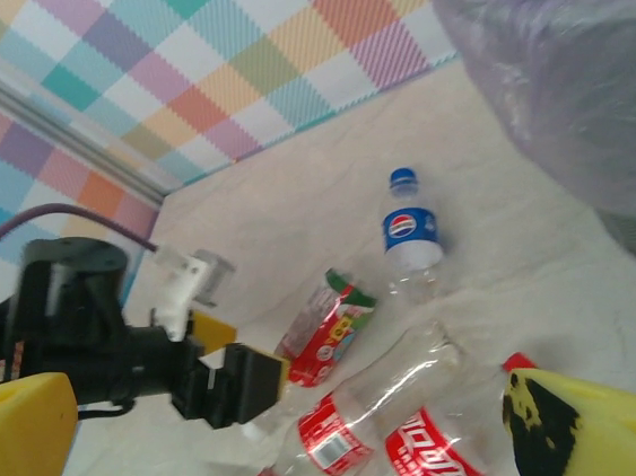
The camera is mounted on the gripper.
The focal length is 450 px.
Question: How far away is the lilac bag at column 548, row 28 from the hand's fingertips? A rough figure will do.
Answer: 15 cm.

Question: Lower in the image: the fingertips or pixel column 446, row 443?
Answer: Pixel column 446, row 443.

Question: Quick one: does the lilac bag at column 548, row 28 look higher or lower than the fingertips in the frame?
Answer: Higher.

